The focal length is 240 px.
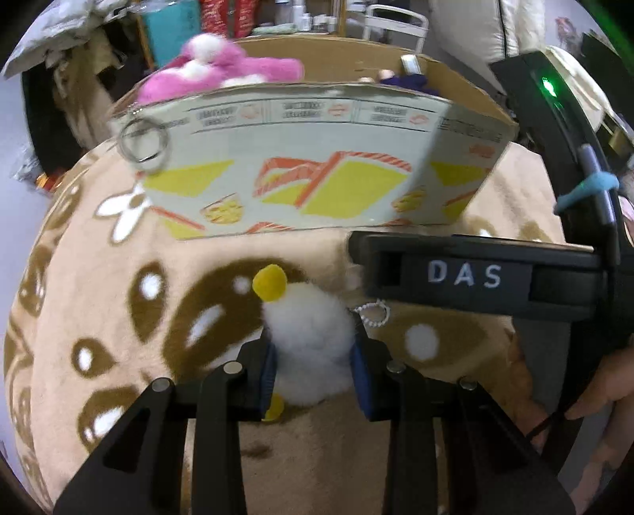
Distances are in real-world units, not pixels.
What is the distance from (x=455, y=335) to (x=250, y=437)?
0.510 feet

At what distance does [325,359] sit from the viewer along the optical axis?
0.093 m

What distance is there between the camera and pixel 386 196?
0.154m

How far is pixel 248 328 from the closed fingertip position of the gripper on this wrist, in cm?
4.5

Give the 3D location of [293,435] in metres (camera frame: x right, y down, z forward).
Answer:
(-0.012, 0.105, 0.118)

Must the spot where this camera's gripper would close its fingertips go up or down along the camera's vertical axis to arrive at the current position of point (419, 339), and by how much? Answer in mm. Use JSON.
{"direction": "down", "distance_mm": 20}

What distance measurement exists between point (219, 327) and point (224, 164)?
0.324ft

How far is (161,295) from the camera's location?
14.8 cm

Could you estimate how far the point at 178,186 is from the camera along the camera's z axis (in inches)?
4.75

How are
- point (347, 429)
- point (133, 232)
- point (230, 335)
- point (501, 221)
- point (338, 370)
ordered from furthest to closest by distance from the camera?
point (501, 221), point (133, 232), point (230, 335), point (347, 429), point (338, 370)

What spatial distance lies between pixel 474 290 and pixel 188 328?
15.7 centimetres

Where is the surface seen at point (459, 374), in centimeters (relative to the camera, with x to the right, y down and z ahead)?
(10.4, 8.3, 13.7)

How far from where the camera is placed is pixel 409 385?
65 millimetres

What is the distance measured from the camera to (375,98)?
0.090 meters

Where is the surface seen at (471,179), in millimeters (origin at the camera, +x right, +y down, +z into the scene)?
(114, -57, 143)

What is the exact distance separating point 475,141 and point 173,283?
0.723ft

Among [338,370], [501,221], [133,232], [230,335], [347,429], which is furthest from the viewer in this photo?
[501,221]

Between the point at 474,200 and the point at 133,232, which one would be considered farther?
the point at 474,200

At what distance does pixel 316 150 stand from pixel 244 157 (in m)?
0.036

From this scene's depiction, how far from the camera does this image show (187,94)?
0.249 ft

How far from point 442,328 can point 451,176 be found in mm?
106

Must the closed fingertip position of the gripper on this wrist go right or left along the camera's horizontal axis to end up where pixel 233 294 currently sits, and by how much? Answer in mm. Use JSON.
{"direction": "left", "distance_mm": 52}

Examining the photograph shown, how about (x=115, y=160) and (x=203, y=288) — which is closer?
(x=203, y=288)

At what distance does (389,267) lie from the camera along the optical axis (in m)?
0.070

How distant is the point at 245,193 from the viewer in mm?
137

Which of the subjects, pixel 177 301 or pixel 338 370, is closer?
pixel 338 370

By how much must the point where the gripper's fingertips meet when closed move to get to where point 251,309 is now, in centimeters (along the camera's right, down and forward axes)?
(-4.0, -0.2, 2.1)
